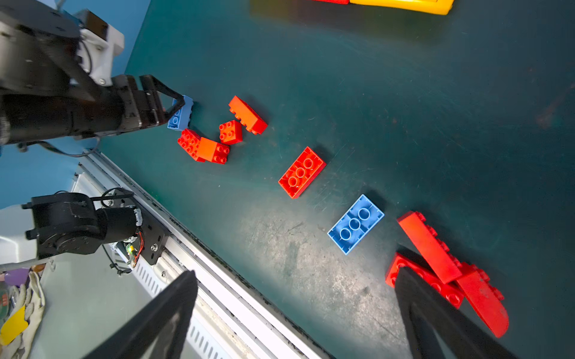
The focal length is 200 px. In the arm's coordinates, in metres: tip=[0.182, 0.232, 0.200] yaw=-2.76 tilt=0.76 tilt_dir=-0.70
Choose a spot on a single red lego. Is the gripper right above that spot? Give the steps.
Single red lego: pixel (301, 172)
Spot straight below the gripper: (341, 236)
Offset right in the image: about -0.053 m
Offset up in the image: about 0.080 m
Image right, in the arm's axes = (cos(yaw), sin(yaw)) = (cos(-2.76), sin(-2.76)) = (-0.928, -0.372)
Image up, in the arm's axes = (-sin(yaw), cos(yaw)) = (0.372, -0.928)
Move = offset right * image right + offset up * image up = -0.053 * (-0.928, -0.372) + 0.080 * (0.372, -0.928) = (0.079, -0.055) m
Goal = tip + move = (0.182, 0.232) + (0.079, -0.055) = (0.261, 0.177) m
Length of the move = sqrt(0.079^2 + (-0.055)^2) = 0.096 m
Lined up (within 0.02 m)? 0.096 >= 0.02, so no
